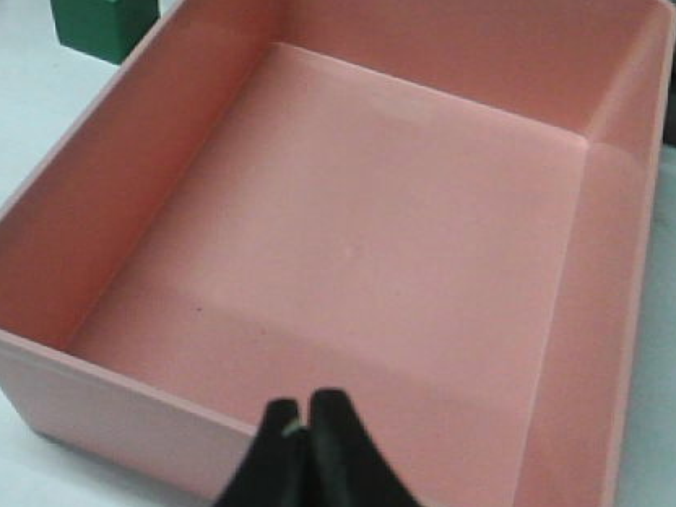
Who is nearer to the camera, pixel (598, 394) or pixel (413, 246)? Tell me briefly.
It's pixel (598, 394).
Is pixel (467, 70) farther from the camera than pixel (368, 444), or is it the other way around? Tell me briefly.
Pixel (467, 70) is the farther one.
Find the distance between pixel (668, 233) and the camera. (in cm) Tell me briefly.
Maybe 47.0 centimeters.
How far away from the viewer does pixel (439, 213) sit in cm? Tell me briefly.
Depth: 45.3 centimeters.
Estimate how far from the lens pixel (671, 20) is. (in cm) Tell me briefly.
That's 42.6 centimeters.
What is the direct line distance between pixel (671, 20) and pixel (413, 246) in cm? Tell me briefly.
I'd say 17.7 centimeters.
